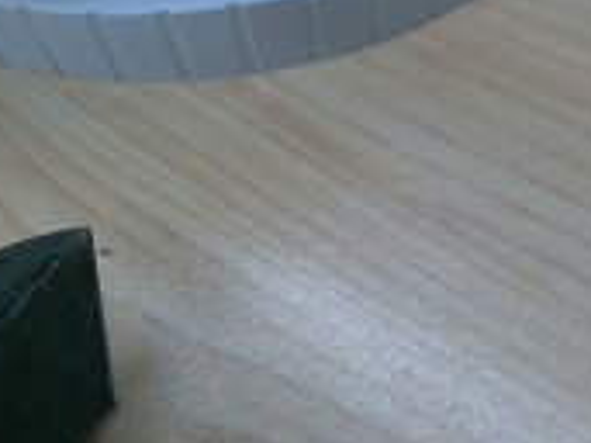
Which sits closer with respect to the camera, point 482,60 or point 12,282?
point 12,282

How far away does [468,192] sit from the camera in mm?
106

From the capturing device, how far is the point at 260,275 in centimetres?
10.5

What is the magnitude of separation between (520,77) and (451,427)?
0.180 feet

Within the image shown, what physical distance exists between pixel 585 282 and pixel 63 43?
0.084 m

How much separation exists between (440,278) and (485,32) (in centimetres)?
4.3

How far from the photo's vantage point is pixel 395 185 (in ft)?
0.355

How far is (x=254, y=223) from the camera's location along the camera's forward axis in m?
0.109

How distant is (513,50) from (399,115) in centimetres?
2.2

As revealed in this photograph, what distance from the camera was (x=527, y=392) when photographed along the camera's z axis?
0.093 meters

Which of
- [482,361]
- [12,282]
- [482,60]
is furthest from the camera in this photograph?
[482,60]

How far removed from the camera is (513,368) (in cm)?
9.4

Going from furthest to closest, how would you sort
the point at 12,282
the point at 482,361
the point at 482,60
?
the point at 482,60, the point at 482,361, the point at 12,282

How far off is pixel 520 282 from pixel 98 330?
5.3 centimetres

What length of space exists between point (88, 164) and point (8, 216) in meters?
0.013

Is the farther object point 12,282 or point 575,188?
point 575,188

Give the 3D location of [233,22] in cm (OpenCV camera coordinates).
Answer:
(-0.9, -2.9, 11.1)

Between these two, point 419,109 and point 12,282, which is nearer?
point 12,282

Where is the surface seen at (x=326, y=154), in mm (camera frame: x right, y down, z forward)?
(5, -10, 112)

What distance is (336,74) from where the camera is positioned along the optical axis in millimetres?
118

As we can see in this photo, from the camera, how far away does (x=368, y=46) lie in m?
0.120

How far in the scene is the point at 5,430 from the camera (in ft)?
0.229

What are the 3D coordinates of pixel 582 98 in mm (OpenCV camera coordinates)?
(44, -19, 110)
